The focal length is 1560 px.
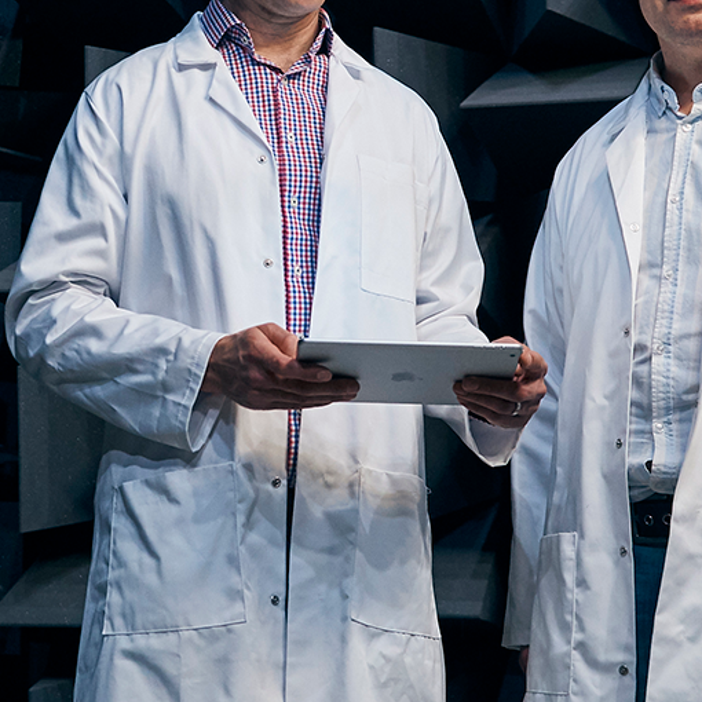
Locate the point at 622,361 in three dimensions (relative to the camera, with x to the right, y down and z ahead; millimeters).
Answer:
(314, 12, 1796)

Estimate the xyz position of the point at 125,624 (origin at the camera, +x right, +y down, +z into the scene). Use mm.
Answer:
(-248, 301, 1783)

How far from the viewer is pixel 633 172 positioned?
6.14 ft

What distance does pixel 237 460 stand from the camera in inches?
70.0

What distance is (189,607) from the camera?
5.77 ft

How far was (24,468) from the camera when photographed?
2.52 metres

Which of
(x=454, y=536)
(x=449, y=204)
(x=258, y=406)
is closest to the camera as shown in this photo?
(x=258, y=406)

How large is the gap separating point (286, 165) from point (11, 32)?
41.4 inches

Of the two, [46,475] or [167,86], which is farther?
[46,475]

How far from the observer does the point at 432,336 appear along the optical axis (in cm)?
194

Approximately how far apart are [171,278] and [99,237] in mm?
99

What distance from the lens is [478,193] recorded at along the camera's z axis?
8.26 ft

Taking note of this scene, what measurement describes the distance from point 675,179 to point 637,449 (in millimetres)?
325

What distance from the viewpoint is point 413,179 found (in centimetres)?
197

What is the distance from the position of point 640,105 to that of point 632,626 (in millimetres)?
649

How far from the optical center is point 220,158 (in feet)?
6.10

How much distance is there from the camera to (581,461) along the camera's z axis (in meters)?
1.80

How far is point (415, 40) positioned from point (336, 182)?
2.30 ft

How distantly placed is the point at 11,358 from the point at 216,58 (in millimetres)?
932

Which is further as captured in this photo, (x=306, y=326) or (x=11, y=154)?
(x=11, y=154)

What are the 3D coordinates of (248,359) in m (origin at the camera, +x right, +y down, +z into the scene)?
(-0.11, 0.01, 1.66)

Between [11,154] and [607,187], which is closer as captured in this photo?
[607,187]

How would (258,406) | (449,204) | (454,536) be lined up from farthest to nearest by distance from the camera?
(454,536) > (449,204) > (258,406)
